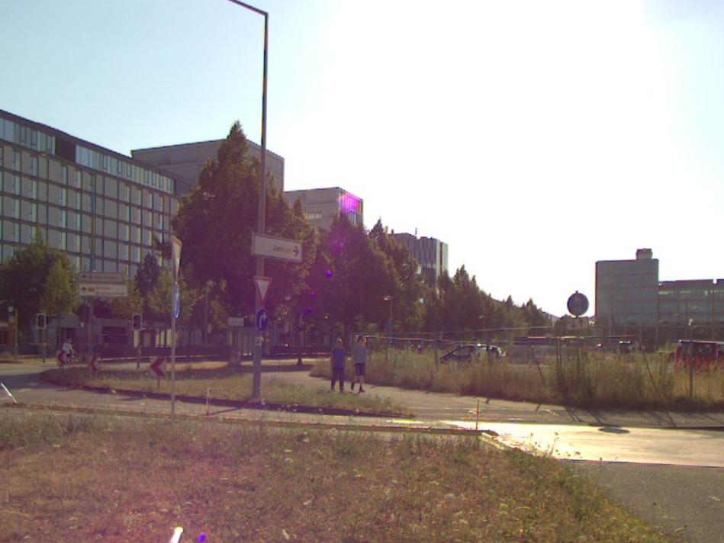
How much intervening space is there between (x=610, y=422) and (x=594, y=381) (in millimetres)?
4986

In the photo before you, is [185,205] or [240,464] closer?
[240,464]

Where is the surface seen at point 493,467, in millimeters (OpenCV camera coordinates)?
(1337, 1946, 7774)

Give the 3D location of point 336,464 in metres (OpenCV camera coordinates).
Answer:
(-0.27, 1.86, 7.48)

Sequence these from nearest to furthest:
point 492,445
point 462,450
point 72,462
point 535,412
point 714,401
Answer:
1. point 72,462
2. point 462,450
3. point 492,445
4. point 535,412
5. point 714,401

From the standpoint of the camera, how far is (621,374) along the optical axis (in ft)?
63.0

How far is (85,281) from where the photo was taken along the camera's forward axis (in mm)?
36481

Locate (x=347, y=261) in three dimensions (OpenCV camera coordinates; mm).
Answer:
(-1374, -775, 65191)

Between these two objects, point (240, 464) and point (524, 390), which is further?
point (524, 390)

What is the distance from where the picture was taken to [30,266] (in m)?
77.2

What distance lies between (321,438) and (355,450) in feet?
2.66

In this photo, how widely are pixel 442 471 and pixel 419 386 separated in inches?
610

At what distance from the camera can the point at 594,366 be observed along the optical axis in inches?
786

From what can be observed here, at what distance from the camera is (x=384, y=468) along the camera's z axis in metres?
7.42

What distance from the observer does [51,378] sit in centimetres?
2199

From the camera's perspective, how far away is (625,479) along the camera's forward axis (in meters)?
8.08

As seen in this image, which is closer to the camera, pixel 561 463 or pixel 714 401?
pixel 561 463

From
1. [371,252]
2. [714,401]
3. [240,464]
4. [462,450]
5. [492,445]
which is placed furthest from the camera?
[371,252]

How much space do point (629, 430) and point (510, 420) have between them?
2.11 meters

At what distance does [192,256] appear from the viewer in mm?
44862

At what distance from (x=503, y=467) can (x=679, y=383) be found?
41.2 feet

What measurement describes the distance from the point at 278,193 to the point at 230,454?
39.6m

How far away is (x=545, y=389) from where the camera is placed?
20.0 metres
